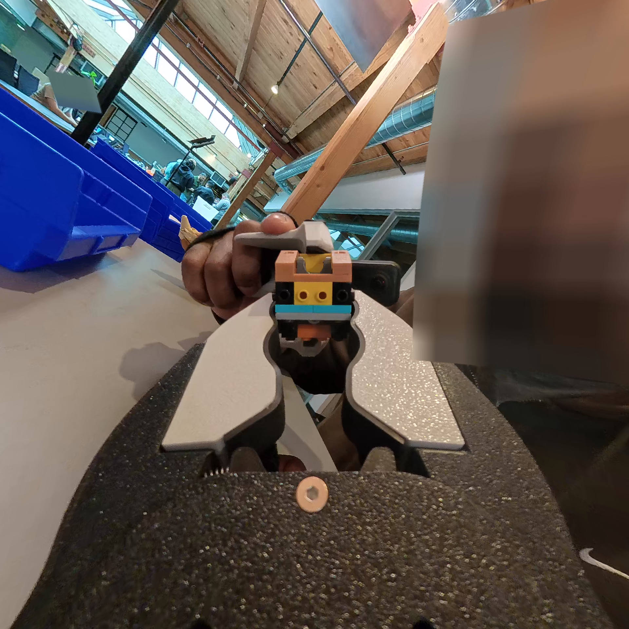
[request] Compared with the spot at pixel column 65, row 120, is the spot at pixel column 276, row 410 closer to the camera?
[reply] Yes.
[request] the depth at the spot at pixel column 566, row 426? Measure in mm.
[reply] 222 millimetres.
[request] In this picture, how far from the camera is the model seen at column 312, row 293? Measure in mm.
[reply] 114 millimetres.
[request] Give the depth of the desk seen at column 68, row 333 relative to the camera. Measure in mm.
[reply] 198 millimetres.
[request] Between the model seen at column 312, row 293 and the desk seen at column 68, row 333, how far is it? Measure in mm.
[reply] 203 millimetres.
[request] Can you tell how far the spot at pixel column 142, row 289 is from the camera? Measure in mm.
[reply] 353 millimetres.
